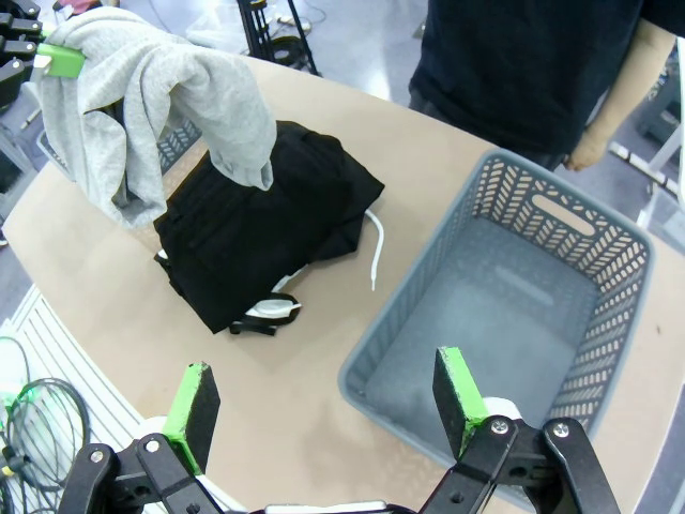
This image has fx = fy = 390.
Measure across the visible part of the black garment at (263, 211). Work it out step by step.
True size ≈ 26.3 cm
Endpoints: (167, 270), (352, 158)
Apparent size = √((352 - 167)² + (270 - 158)²) = 216 px
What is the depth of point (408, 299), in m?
0.38
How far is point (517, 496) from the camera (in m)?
0.25
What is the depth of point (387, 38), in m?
2.02
